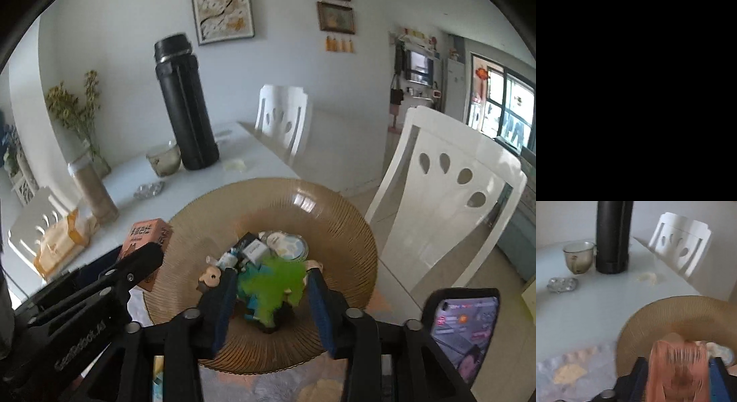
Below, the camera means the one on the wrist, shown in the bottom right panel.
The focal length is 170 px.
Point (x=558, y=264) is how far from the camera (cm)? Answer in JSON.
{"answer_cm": 58.9}
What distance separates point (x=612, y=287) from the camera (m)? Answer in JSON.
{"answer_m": 0.462}
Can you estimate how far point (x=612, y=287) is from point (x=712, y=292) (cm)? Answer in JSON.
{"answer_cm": 130.2}
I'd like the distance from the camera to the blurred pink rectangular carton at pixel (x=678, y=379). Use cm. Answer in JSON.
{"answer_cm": 10.4}
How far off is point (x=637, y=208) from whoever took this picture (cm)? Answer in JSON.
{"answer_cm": 85.3}
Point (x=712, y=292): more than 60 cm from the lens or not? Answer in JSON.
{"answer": true}
